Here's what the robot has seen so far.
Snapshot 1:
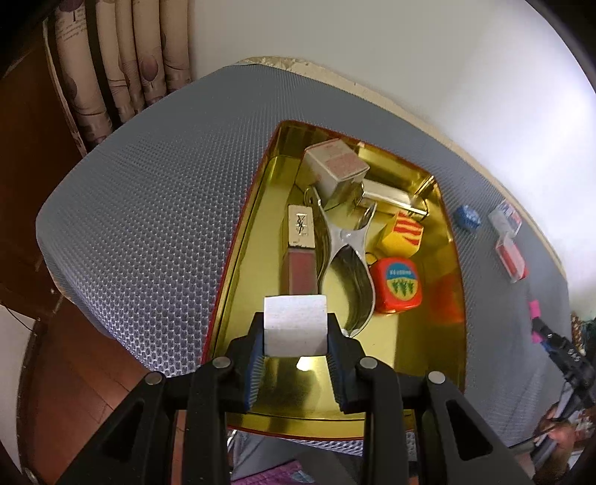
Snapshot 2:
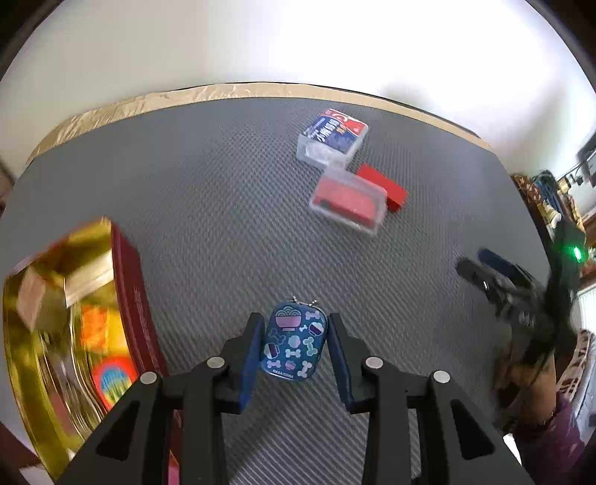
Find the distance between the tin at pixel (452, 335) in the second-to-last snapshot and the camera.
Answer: Approximately 14.1cm
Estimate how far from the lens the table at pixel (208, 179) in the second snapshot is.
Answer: Approximately 20.7cm
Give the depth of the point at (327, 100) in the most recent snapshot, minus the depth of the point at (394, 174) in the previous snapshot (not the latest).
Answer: 8.4cm
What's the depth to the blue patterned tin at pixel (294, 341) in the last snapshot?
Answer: Approximately 10.4cm
